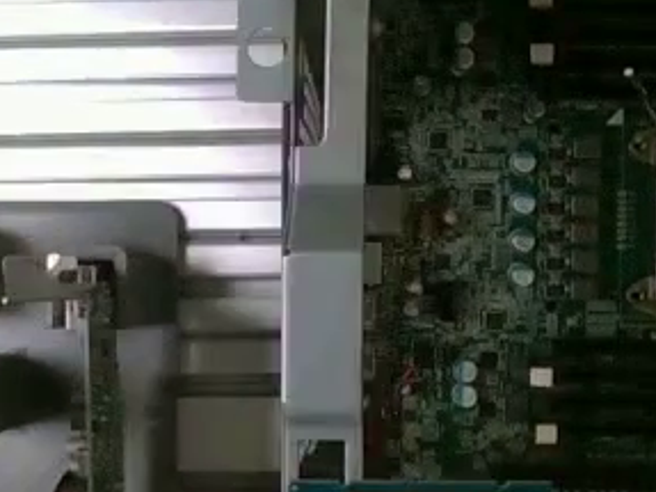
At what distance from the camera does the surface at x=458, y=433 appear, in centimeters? 33.8
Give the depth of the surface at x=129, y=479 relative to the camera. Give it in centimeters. 35.8
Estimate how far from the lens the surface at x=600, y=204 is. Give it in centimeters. 34.0
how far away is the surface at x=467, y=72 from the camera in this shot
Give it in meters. 0.343
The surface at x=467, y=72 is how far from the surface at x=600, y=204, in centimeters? 7.1
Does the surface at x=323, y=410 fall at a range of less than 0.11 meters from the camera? Nope
